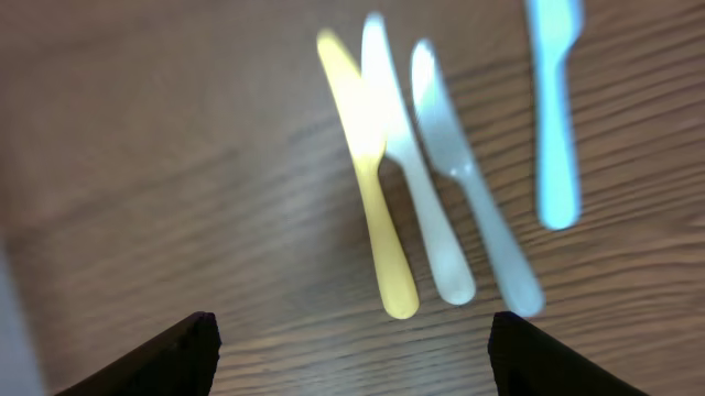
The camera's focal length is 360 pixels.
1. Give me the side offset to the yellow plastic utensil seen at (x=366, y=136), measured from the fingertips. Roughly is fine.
right 1 cm
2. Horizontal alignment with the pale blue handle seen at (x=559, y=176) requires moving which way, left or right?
right
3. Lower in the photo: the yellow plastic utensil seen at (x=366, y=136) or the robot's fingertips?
the robot's fingertips
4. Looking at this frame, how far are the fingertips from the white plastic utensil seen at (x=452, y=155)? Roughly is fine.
about 14 cm
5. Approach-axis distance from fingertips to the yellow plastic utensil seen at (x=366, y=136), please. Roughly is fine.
about 14 cm
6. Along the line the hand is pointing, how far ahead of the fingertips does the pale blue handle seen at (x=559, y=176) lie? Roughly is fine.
about 12 cm
